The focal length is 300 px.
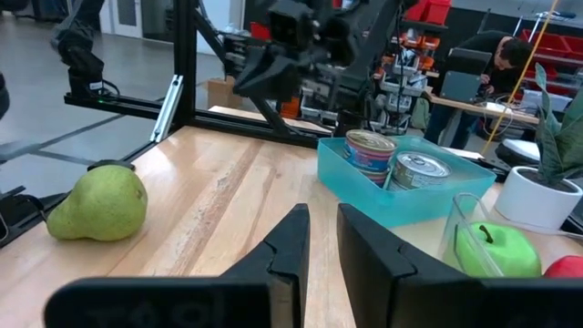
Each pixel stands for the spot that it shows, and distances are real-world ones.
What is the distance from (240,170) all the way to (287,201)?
11.4 centimetres

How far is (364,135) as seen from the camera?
511 millimetres

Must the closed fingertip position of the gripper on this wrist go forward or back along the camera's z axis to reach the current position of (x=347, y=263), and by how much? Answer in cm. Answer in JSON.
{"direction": "back", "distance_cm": 2.1}

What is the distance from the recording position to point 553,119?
0.443 meters

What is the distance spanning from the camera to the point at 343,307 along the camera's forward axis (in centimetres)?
28.7

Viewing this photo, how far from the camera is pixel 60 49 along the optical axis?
598mm

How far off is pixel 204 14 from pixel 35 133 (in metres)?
2.520

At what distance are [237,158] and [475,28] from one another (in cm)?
497.3

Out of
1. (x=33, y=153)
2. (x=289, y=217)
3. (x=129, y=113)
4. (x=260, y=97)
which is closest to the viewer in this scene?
(x=289, y=217)

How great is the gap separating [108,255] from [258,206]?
0.614 feet

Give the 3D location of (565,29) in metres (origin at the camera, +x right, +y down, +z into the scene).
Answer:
(3.399, -1.705, 3.663)

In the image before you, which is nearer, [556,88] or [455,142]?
[455,142]

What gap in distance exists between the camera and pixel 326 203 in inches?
17.93

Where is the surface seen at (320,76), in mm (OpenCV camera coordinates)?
(36, -119, 390)

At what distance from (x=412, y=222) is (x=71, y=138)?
272.0 cm

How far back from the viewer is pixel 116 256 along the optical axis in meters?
0.300

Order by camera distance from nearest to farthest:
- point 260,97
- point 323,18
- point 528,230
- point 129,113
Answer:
point 260,97 < point 323,18 < point 528,230 < point 129,113

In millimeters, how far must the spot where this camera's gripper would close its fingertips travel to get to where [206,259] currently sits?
245

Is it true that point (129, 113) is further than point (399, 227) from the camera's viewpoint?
Yes

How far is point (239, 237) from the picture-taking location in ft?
1.167

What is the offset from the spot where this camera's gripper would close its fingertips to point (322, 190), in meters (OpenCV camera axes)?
(0.039, 0.022, 0.379)

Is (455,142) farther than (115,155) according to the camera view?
Yes

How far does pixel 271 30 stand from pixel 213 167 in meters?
0.241

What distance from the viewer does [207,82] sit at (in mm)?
3437

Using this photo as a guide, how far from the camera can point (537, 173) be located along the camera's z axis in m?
0.485

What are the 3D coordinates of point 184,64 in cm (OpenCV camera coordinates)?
(-22.1, -20.8, 60.0)

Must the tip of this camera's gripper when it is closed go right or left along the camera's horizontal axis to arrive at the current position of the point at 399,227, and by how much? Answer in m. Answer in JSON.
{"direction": "right", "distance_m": 0.143}
